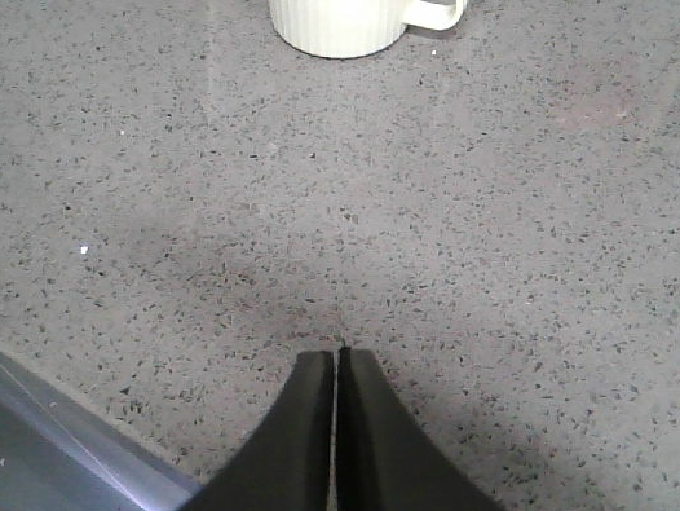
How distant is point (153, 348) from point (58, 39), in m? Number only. 0.194
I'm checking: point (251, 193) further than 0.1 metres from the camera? yes
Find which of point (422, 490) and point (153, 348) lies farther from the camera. point (153, 348)
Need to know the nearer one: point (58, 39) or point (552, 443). point (552, 443)
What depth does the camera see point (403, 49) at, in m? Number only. 0.330
